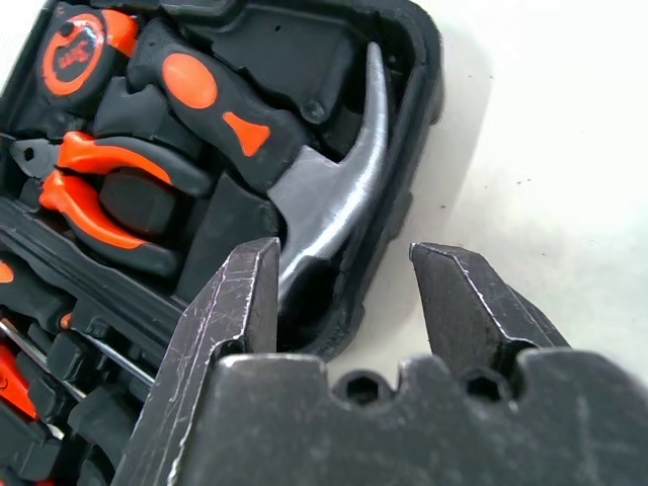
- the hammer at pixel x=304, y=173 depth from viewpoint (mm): 140
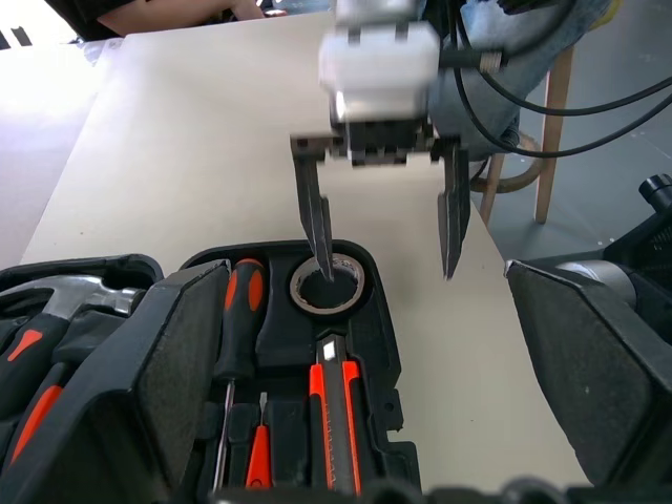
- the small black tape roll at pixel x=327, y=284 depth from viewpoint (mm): 274
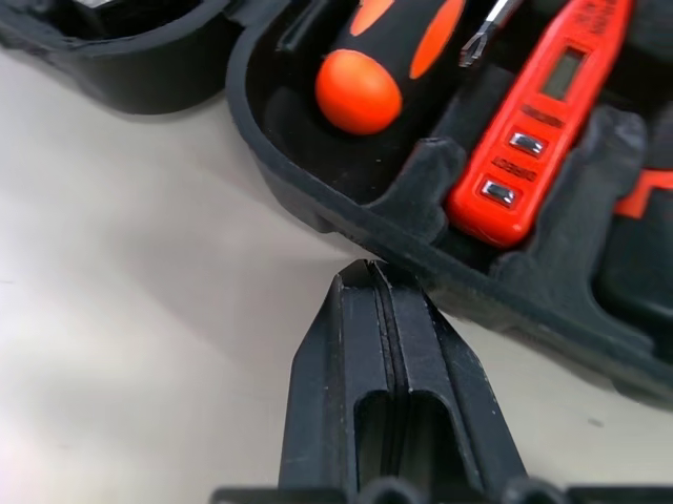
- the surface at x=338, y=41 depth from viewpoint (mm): 98
